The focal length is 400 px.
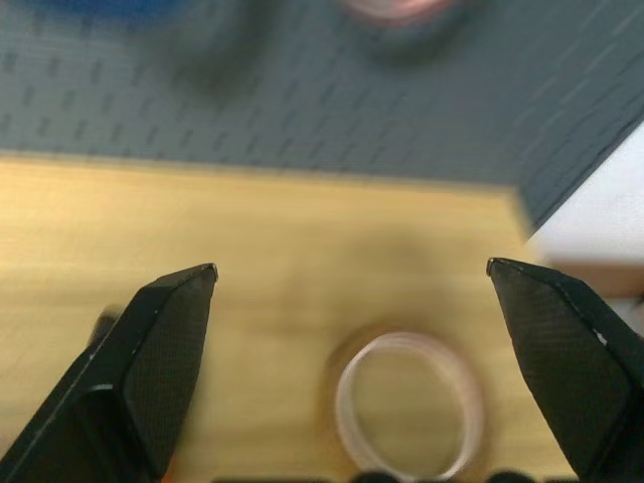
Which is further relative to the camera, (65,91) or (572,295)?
(65,91)

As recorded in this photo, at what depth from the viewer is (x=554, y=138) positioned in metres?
0.33

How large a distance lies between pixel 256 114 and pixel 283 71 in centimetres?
4.2

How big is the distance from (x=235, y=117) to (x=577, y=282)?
0.27 m

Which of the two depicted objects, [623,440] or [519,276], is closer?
[623,440]

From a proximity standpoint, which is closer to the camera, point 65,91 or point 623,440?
point 623,440

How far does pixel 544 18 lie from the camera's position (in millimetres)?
246

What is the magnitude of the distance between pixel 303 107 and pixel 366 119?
0.05m

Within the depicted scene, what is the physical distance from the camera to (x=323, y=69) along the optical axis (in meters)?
0.27

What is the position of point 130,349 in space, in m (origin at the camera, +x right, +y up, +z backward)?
(-0.031, -0.018, -0.064)

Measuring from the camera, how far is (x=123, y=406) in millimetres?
61

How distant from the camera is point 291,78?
271 millimetres

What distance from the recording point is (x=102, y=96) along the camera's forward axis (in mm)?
274

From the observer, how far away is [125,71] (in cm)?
26.0

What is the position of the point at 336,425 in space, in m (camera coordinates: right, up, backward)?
(0.011, -0.109, -0.233)

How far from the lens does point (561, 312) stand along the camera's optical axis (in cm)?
7.5
